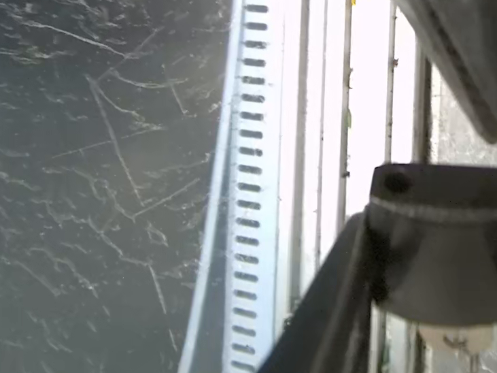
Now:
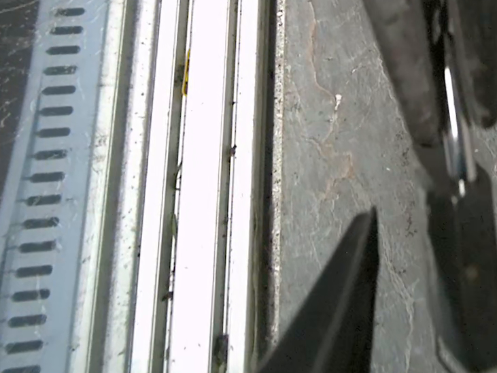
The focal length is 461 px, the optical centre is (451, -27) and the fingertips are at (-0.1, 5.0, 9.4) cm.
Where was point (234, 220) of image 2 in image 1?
[397, 123]
